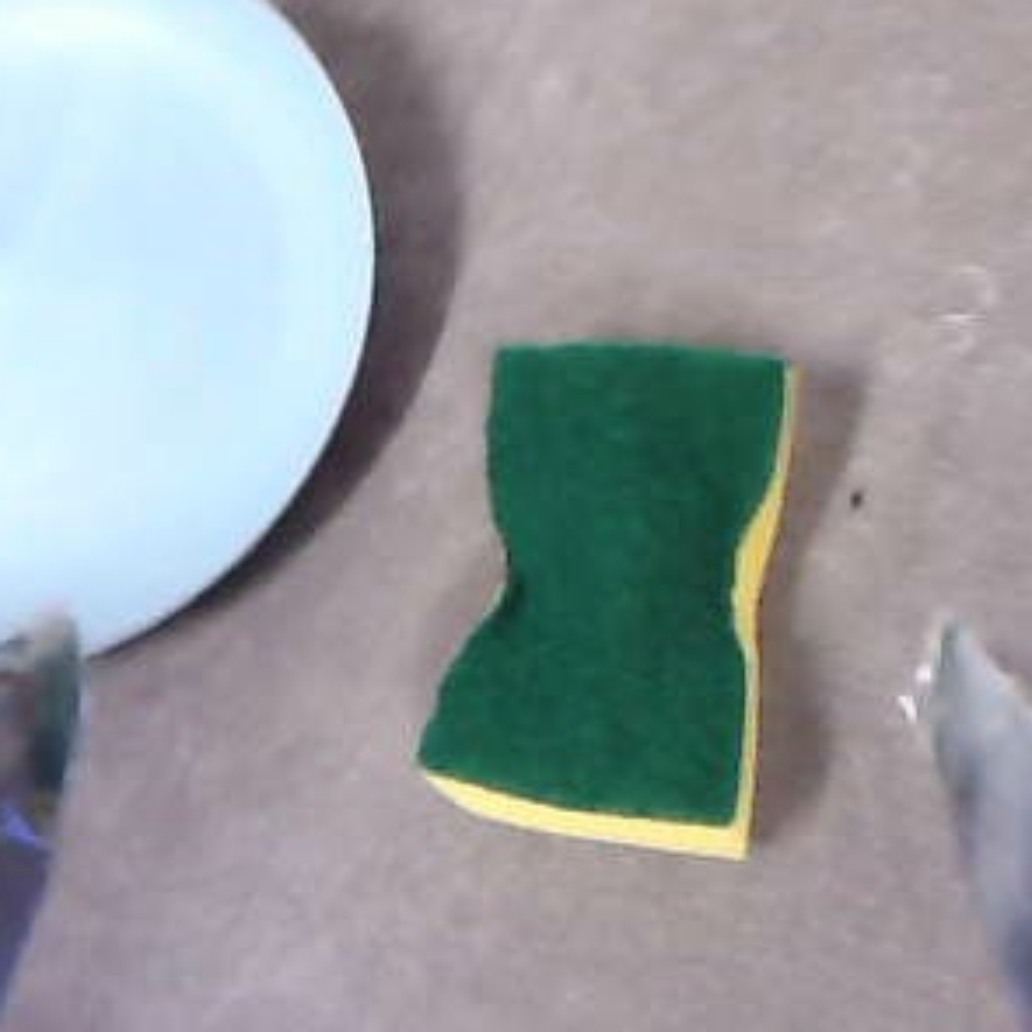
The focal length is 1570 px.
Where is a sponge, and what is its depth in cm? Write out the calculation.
Location: (596, 708)
Edges: (580, 834), (634, 343)
Size in pixels = √((634 − 580)² + (834 − 343)²) = 494 px
Real size ≈ 10.2 cm
Distance = focal length × real size / size in pixels = 1570 × 10.2 / 494 = 32.4 cm
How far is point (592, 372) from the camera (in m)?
0.342
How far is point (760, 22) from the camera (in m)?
0.411
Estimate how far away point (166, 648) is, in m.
0.390
